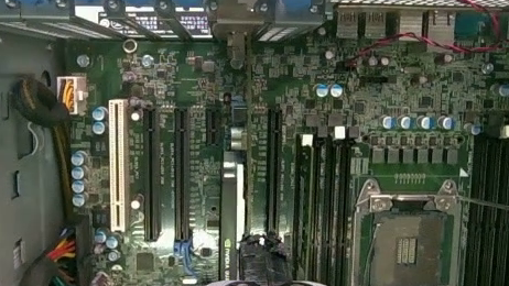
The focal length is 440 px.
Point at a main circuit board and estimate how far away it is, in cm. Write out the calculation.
Location: (302, 145)
Edges: (72, 162), (471, 167)
Apparent size = sqrt((471 - 72)^2 + (167 - 162)^2) = 399 px
True size: about 27.0 cm
Depth = focal length * true size / apparent size = 440 * 27.0 / 399 = 29.8 cm
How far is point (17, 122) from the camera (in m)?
0.23
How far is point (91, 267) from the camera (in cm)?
29.1
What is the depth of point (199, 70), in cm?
28.6
